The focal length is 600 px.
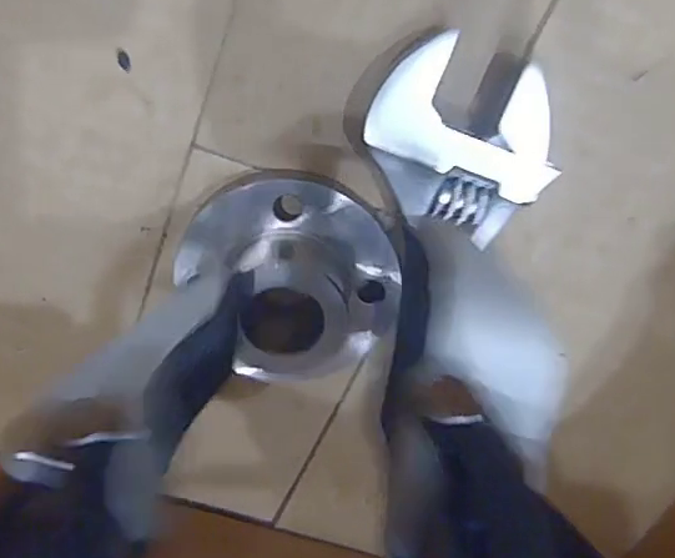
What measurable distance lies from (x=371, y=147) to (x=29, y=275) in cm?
8.6

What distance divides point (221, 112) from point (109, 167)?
0.091 ft

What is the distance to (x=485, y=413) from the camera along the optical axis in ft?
0.30

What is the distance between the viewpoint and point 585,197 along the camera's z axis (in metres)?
0.14

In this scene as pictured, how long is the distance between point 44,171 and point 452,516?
108 mm

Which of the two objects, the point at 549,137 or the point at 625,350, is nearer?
the point at 549,137

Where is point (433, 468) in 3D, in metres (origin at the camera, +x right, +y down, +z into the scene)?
(0.013, 0.026, 0.082)

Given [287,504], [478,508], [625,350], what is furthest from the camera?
[287,504]

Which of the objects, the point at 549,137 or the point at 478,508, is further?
the point at 549,137

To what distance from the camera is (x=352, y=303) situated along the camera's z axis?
13.0cm

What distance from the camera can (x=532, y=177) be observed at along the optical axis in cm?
12.5

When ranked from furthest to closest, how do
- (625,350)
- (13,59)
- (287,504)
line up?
(287,504) → (625,350) → (13,59)

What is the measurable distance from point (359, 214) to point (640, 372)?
8.9cm

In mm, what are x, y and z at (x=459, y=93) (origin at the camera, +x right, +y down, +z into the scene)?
(24, -38, 123)

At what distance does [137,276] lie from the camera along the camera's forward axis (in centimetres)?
14.0

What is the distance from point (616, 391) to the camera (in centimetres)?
16.0

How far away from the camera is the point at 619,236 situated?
0.14 metres

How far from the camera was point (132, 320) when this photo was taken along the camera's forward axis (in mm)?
145

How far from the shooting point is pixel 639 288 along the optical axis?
146 mm

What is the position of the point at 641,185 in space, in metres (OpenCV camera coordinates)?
(0.067, -0.021, 0.134)

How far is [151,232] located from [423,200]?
61 mm

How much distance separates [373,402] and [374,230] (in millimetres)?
54

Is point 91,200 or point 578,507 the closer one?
point 91,200
